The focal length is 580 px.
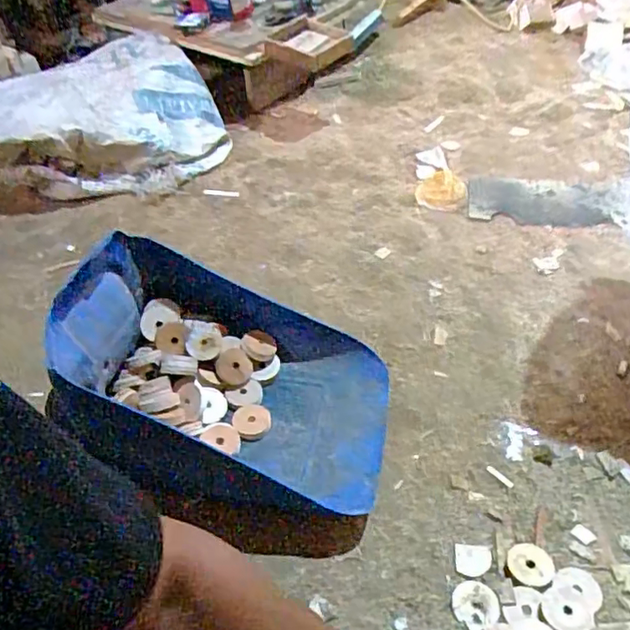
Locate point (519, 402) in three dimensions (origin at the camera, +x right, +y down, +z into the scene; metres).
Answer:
(0.299, 0.127, 0.850)

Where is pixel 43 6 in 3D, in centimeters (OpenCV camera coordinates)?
(-67.5, -76.6, 144.3)

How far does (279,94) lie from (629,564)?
1247mm

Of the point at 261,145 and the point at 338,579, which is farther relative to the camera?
the point at 261,145

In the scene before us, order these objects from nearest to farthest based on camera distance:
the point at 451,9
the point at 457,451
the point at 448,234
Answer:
1. the point at 457,451
2. the point at 448,234
3. the point at 451,9

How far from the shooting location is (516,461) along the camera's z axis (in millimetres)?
787

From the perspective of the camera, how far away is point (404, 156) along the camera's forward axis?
1.307 metres

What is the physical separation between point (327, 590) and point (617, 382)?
1.768 feet

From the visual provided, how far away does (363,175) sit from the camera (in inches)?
49.31

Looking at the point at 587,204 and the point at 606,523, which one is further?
the point at 587,204

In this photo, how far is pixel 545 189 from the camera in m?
1.223

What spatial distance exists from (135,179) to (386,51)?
0.909 m

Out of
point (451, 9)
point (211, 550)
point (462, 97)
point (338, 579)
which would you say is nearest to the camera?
point (211, 550)

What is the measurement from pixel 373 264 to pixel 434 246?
0.442ft

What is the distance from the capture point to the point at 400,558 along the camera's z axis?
682mm

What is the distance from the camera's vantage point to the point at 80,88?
113.1cm

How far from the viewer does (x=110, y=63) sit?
118.4cm

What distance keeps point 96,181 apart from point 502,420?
2.799 ft

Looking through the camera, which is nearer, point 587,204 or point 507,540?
point 507,540

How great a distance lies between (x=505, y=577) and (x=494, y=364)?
1.082ft

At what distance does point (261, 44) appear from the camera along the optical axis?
1246 millimetres

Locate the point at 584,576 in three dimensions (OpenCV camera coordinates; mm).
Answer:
(304, 295, 657)

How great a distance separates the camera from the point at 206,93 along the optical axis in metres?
1.258
